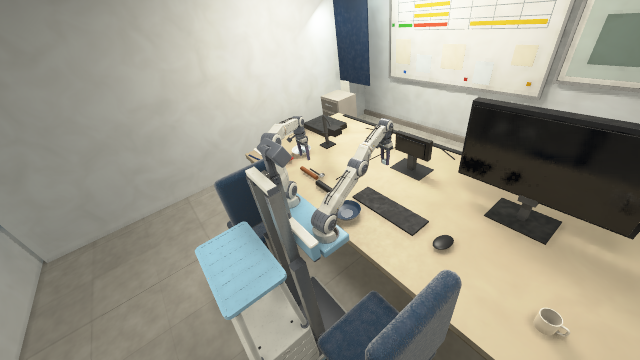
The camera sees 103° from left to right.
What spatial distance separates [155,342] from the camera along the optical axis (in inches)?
85.13

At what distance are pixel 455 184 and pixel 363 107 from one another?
3602mm

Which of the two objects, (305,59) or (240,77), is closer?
(240,77)

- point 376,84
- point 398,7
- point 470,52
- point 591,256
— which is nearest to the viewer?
point 591,256

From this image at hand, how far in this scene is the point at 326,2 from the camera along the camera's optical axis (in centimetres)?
396.1

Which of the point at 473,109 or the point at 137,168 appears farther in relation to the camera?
the point at 137,168

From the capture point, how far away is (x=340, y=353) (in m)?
1.413

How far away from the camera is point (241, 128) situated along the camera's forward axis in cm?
394.3

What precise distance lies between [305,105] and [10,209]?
3.881 meters

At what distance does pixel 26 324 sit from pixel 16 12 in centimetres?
289.5

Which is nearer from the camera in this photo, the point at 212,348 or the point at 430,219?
the point at 430,219

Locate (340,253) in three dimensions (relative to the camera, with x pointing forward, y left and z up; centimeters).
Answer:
(262.4, -21.0, -75.4)

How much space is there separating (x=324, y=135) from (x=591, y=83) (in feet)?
9.057

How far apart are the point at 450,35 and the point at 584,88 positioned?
1589 millimetres

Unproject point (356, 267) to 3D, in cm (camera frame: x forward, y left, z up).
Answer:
(246.5, -35.2, -84.3)

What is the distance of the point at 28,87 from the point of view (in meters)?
2.487

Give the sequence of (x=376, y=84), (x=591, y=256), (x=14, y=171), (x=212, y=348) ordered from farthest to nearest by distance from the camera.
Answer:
(x=376, y=84), (x=14, y=171), (x=212, y=348), (x=591, y=256)

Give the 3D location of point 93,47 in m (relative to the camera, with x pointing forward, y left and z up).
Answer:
(2.644, 2.342, 1.370)

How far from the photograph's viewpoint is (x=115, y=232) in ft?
11.246

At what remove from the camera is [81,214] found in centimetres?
315.0

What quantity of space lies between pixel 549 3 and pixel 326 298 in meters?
3.543

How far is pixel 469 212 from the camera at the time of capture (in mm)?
1848

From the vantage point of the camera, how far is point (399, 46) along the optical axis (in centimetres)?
405.8
